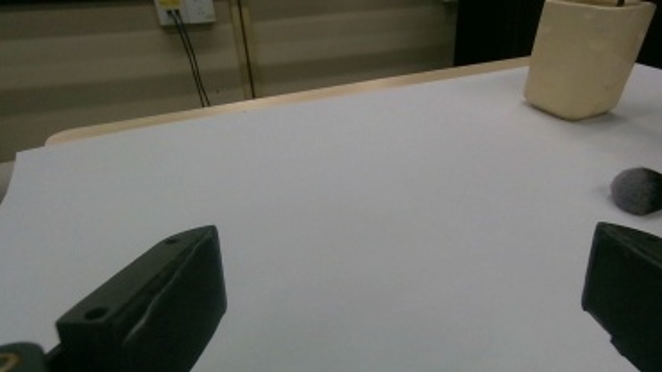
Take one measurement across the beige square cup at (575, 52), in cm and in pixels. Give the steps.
Real size ≈ 9.9 cm
Opposite edges: (536, 43), (633, 67)
Size in pixels = √((633 − 536)² + (67 − 43)²) = 100 px
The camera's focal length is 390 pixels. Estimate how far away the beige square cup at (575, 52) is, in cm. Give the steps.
Depth = focal length × real size / size in pixels = 390 × 9.9 / 100 = 38.6 cm
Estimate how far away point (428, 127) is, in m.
0.39
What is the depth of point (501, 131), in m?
0.39
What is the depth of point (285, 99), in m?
0.52
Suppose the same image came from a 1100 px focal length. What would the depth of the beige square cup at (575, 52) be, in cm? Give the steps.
Depth = focal length × real size / size in pixels = 1100 × 9.9 / 100 = 108.9 cm
